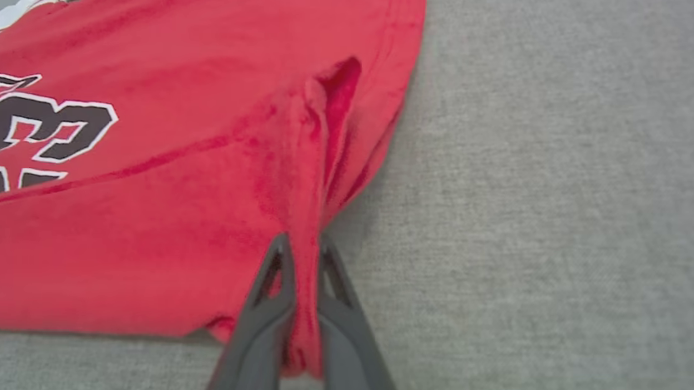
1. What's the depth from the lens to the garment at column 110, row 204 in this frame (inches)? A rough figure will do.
Close to 6 in.
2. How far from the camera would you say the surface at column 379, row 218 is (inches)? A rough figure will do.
Approximately 5 in.
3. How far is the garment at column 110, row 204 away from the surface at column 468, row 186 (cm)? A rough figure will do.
Estimated: 13 cm.
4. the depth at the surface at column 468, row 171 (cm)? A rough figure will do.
The depth is 14 cm.
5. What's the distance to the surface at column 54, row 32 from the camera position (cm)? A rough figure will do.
About 24 cm.
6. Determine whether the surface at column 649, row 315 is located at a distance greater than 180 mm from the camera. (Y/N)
N
